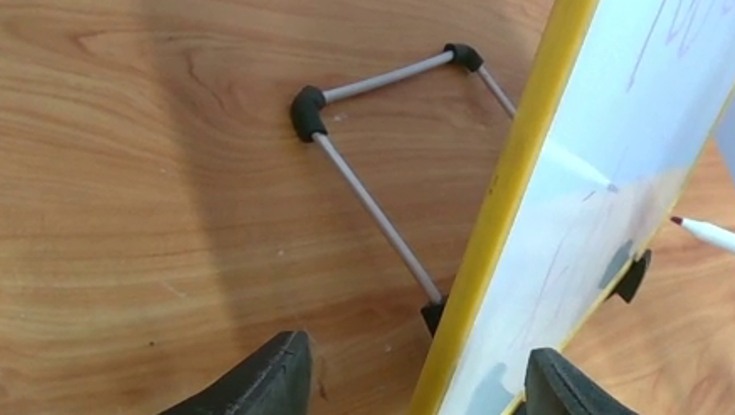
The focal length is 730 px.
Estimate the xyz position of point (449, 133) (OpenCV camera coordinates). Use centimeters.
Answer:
(4.2, -3.7, 37.3)

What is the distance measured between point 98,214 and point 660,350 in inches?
13.72

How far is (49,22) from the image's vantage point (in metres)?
0.240

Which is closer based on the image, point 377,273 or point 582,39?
point 582,39

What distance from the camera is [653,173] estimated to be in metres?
0.290

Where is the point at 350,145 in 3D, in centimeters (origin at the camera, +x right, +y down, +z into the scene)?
(-0.7, -2.6, 31.5)

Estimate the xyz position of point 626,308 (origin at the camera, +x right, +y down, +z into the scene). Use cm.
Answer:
(15.7, 6.1, 42.6)

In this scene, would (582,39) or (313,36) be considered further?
(313,36)

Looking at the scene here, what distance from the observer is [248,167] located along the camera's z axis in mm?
270

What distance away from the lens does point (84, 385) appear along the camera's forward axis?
0.196 m

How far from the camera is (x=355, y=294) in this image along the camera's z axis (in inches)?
10.98

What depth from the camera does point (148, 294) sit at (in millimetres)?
221

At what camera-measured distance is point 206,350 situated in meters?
0.226

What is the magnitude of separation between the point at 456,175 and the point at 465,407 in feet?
0.620

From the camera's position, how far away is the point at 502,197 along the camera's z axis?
5.26 inches

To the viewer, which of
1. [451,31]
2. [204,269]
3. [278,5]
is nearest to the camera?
[204,269]

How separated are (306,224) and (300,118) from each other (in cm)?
4.5

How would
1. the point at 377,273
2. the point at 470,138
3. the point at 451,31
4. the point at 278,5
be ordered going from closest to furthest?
the point at 377,273, the point at 278,5, the point at 470,138, the point at 451,31

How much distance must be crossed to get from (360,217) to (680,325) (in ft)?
0.930

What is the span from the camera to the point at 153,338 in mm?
216

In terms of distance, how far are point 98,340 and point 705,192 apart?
0.555 meters

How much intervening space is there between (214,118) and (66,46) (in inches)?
2.08
